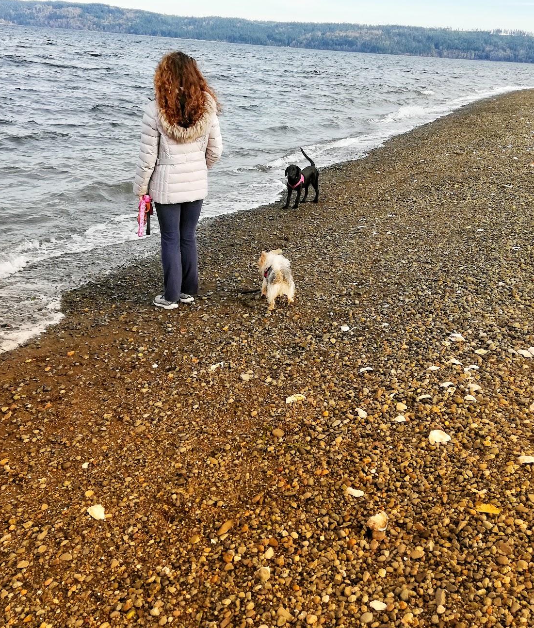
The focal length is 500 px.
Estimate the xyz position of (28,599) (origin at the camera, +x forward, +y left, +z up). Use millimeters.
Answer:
(3006, 1401, -1674)

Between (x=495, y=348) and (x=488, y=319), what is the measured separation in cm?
69

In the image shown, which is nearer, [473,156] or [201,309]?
[201,309]

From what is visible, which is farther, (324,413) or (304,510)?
(324,413)

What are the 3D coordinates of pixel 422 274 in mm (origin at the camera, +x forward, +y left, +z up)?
(7217, -2264, 585)

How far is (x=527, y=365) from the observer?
4.91m

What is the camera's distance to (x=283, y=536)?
331 centimetres

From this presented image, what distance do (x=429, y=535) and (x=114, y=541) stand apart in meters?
2.05

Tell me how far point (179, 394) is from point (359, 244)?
5.00 metres

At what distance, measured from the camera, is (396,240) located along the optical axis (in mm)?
8726

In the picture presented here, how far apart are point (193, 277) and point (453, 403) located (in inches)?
149

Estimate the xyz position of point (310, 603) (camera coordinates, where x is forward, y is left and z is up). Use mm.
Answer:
(2878, -247, -1630)

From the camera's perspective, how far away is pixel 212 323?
622 centimetres

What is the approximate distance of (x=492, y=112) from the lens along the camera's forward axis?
24.2 m

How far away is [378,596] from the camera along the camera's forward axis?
2.88m

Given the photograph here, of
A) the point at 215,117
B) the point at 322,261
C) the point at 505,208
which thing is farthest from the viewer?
the point at 505,208

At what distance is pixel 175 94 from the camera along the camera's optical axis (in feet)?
17.1

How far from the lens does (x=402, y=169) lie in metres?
14.1

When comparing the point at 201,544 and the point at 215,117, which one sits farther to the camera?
the point at 215,117

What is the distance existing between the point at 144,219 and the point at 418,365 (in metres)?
3.73

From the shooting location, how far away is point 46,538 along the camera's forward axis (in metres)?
3.39

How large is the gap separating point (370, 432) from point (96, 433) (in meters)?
2.36

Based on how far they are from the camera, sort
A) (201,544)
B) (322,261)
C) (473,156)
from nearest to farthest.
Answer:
(201,544)
(322,261)
(473,156)
